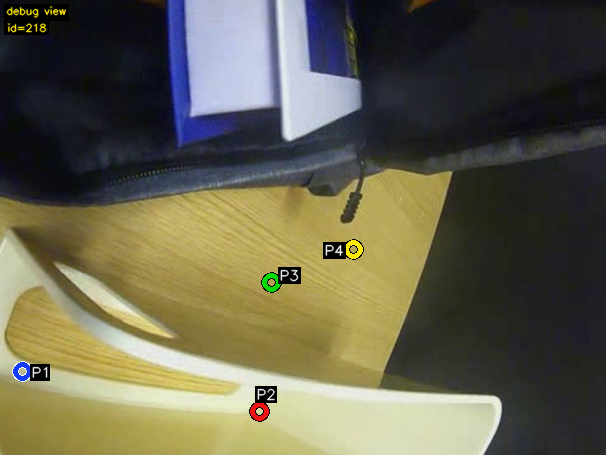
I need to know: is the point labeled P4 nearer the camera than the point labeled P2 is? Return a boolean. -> false
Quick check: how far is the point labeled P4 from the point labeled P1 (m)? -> 0.306
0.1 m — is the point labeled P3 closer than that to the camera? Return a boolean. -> false
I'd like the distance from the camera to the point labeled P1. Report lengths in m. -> 0.172
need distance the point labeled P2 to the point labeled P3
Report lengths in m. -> 0.116
